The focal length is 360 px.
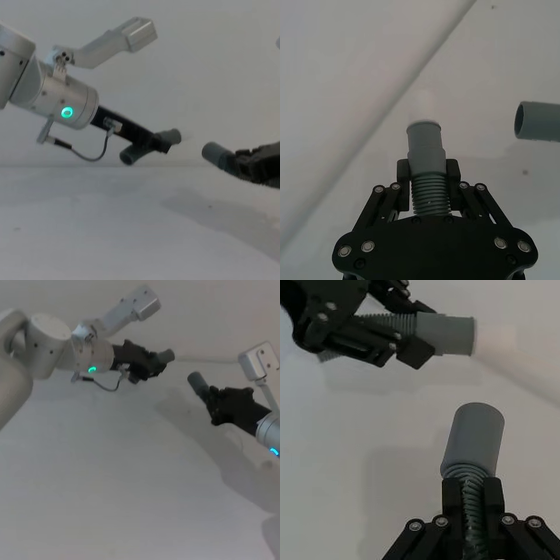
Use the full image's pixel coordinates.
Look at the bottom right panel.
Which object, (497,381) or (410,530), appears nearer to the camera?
(410,530)

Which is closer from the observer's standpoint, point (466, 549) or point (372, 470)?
point (466, 549)

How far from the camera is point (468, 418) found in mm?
185

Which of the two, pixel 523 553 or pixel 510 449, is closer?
pixel 523 553

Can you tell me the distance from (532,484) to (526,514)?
28 mm

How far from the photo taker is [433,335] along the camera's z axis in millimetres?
218

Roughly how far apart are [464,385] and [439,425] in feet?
0.184

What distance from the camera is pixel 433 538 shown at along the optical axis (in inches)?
5.56

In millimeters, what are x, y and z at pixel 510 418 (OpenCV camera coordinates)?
(79, -1, 304)

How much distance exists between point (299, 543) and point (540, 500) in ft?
0.546

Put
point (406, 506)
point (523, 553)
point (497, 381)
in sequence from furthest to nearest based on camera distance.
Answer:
point (497, 381)
point (406, 506)
point (523, 553)

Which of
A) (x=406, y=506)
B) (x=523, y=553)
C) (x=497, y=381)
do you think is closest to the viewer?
(x=523, y=553)

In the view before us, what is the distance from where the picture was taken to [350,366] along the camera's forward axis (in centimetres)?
32.8

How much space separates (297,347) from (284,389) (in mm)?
53

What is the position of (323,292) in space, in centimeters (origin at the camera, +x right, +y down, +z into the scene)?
(-4.6, -6.1, 18.0)

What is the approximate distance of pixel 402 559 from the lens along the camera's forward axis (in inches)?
5.36

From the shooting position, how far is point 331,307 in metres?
0.181

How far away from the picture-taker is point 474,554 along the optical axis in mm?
146

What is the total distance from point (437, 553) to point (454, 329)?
0.134 meters

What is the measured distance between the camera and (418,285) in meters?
0.387

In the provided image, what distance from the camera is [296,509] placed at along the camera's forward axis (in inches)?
9.30

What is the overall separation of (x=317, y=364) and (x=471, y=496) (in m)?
0.214

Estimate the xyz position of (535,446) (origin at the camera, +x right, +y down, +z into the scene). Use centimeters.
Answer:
(9.6, 2.2, 28.6)
